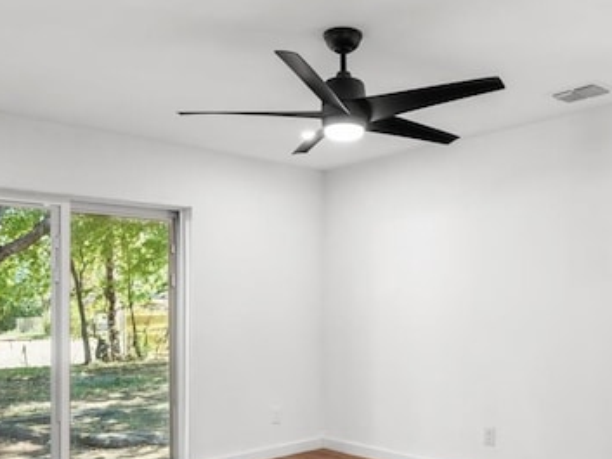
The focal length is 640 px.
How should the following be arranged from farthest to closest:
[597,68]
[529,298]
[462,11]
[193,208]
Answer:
[193,208], [529,298], [597,68], [462,11]

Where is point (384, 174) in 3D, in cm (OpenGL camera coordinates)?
(65, 45, -530)

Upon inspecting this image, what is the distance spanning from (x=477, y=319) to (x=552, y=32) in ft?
7.37

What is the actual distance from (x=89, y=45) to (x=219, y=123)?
51.7 inches

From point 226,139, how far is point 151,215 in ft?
2.72

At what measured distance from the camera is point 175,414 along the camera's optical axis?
493 cm

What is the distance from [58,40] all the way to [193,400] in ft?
9.13

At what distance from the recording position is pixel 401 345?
198 inches

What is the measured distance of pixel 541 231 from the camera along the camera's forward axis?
4183 mm

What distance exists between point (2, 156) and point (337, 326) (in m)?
2.88

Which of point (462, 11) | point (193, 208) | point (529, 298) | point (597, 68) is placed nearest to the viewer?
point (462, 11)

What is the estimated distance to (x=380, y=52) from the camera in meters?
3.13

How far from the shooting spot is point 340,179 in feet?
18.7

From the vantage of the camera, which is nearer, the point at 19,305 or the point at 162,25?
the point at 162,25

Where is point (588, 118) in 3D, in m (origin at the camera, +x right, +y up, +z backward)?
(1.79, 0.70, -4.00)

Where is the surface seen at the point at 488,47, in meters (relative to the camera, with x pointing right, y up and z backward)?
(0.86, 0.85, -3.05)

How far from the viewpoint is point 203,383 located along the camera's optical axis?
489cm

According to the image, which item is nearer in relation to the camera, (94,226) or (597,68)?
(597,68)

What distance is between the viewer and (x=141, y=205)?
15.8 ft

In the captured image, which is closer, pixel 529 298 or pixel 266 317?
pixel 529 298

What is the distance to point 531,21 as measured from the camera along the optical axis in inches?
109

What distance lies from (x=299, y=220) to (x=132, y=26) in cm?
293

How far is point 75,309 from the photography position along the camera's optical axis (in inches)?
178
